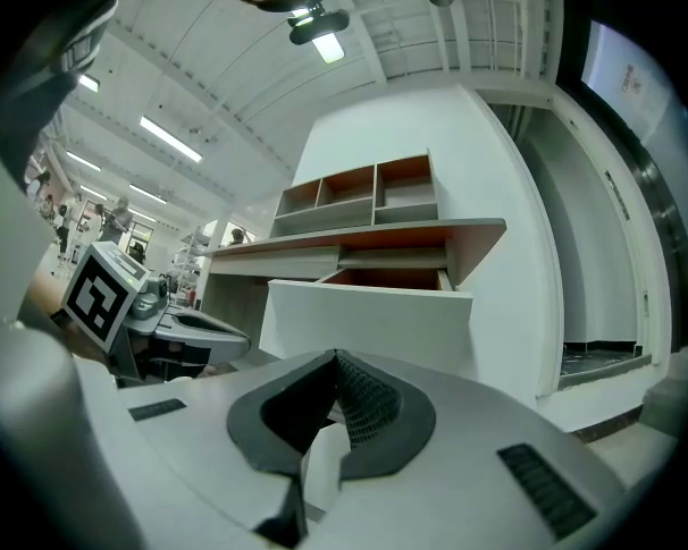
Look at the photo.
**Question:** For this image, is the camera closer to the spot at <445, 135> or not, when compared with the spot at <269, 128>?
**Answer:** yep

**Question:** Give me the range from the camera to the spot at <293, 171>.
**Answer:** 2.70 m

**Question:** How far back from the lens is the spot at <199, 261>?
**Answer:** 3.78 m

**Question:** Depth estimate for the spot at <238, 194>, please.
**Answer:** 3.36 m

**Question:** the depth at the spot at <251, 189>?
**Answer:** 3.19 m

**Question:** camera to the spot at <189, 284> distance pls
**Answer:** 3.18 m

